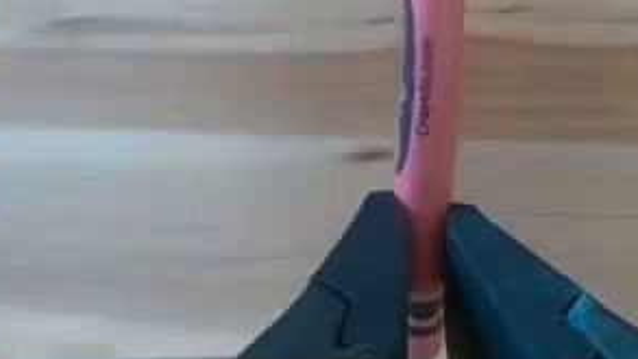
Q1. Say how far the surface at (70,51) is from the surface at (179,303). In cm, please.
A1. 5.6 centimeters

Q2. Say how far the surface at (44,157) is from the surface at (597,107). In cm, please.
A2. 10.9 centimeters

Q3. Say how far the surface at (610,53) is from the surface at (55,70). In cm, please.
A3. 10.4 centimeters

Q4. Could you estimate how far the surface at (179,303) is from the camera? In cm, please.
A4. 15.2 centimeters

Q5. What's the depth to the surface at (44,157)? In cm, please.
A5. 15.0 centimeters

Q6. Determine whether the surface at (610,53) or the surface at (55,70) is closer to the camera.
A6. the surface at (610,53)

